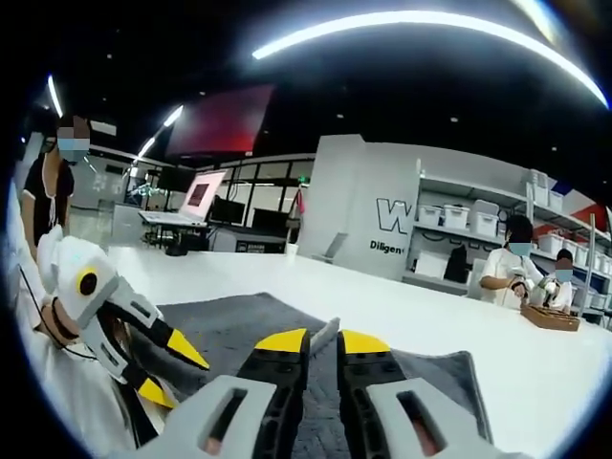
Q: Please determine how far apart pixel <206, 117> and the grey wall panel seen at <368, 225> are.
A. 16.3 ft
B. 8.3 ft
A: B
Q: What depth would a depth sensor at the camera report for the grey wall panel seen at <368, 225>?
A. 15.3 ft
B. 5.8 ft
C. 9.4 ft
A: C
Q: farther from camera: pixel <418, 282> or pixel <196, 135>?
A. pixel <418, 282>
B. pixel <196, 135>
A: A
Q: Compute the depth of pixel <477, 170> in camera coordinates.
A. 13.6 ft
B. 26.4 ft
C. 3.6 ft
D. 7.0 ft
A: D
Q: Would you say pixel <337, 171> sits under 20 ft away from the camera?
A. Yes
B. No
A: A
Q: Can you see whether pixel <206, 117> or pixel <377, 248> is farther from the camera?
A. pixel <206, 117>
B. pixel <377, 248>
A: B
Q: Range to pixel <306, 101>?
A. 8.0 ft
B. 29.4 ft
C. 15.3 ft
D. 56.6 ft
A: A
